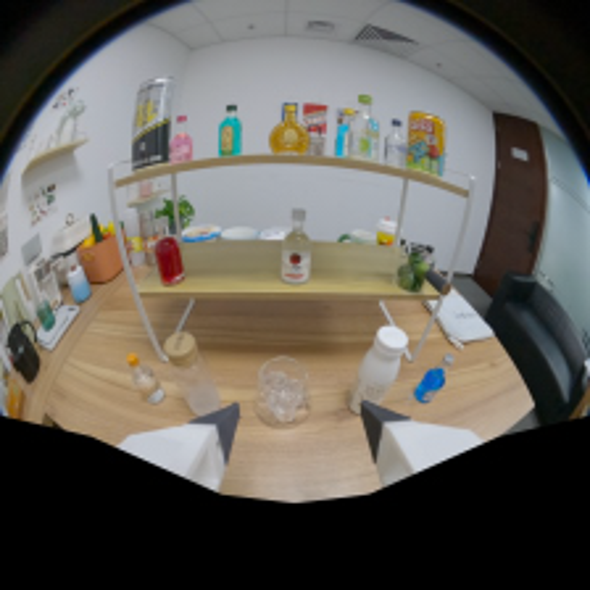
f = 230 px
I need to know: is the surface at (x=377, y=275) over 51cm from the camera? no
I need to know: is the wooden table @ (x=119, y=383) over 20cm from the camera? yes
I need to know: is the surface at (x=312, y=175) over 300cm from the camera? no
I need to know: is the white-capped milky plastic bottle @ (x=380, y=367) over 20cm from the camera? yes
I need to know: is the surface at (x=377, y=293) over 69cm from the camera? no
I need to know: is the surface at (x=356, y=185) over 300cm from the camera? no
